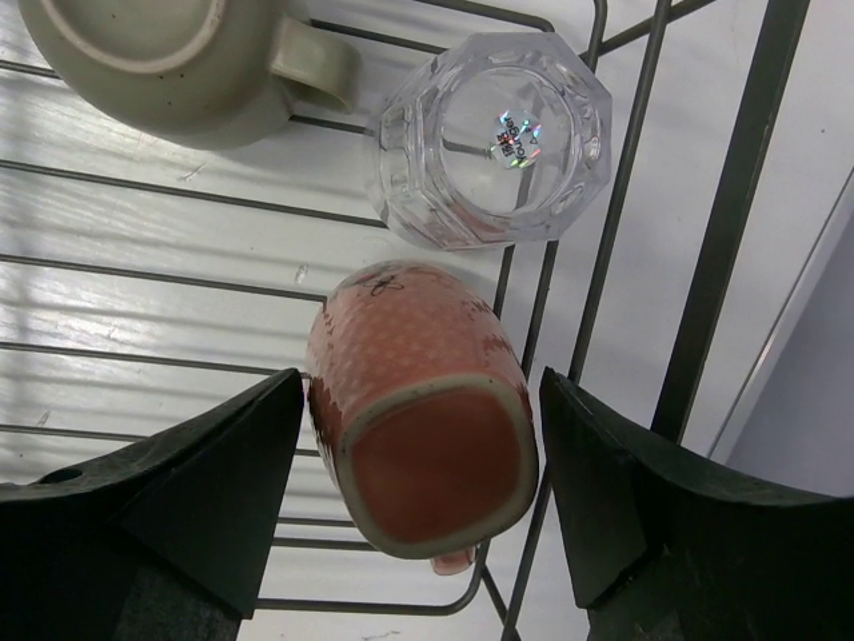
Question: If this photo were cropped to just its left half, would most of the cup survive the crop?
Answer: yes

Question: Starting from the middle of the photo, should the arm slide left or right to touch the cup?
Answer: left

